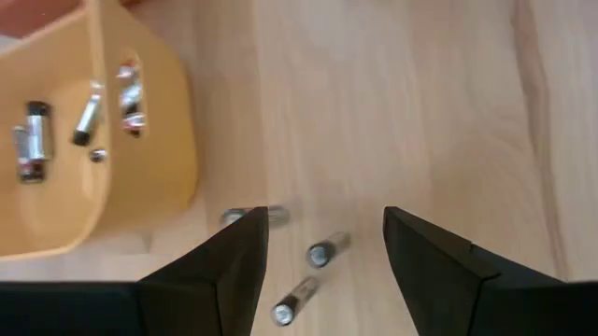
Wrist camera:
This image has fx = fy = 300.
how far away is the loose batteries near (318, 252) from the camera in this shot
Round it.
It's 15 centimetres away.
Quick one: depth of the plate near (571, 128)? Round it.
I don't see any plate in this image.
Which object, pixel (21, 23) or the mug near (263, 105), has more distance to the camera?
The camera can't see the mug from here.
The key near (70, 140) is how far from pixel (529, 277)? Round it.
I can't spot any key.
